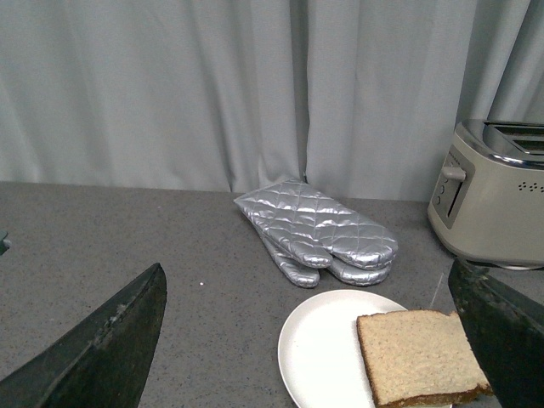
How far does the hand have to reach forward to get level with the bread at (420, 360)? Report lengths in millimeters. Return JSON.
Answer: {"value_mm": 157}
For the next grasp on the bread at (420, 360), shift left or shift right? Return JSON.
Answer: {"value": "right"}
